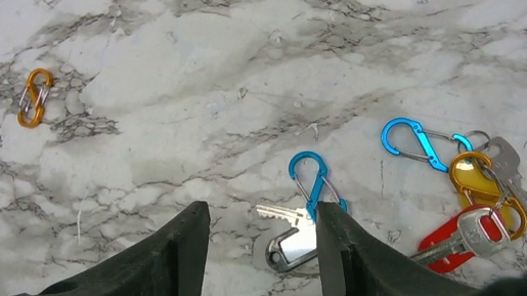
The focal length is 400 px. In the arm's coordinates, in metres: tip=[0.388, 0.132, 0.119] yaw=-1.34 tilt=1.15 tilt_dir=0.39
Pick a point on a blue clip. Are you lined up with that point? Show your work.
Blue clip: at (322, 177)
Spot straight below the gripper: (322, 228)
Gap right in the picture ≈ 0.004 m
Gap up in the picture ≈ 0.029 m
Picture right, in the arm's axes = (cos(yaw), sin(yaw)) = (cos(-1.34), sin(-1.34)) = (0.229, -0.973)
Picture up, in the arm's axes = (-sin(yaw), cos(yaw)) = (0.973, 0.229)
Move = gap right × picture right + gap up × picture up = 0.004 × (0.229, -0.973) + 0.029 × (0.973, 0.229) = (0.029, 0.003) m
New position = tip + move = (0.388, 0.132) + (0.029, 0.003) = (0.417, 0.135) m
Distance to move = √(0.029² + 0.003²) = 0.029 m
Lined up (within 0.02 m)? 0.029 ≥ 0.02, so no
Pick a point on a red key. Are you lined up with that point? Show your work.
Red key: at (454, 260)
Spot straight below the gripper: (322, 228)
Gap right in the picture ≈ 0.073 m
Gap up in the picture ≈ -0.020 m
Picture right, in the arm's axes = (cos(yaw), sin(yaw)) = (cos(-1.34), sin(-1.34)) = (0.229, -0.973)
Picture up, in the arm's axes = (-sin(yaw), cos(yaw)) = (0.973, 0.229)
Move = gap right × picture right + gap up × picture up = 0.073 × (0.229, -0.973) + (-0.020) × (0.973, 0.229) = (-0.003, -0.076) m
New position = tip + move = (0.388, 0.132) + (-0.003, -0.076) = (0.385, 0.056) m
Distance to move = √((-0.003)² + (-0.076)²) = 0.076 m
Lined up (within 0.02 m)? 0.076 ≥ 0.02, so no
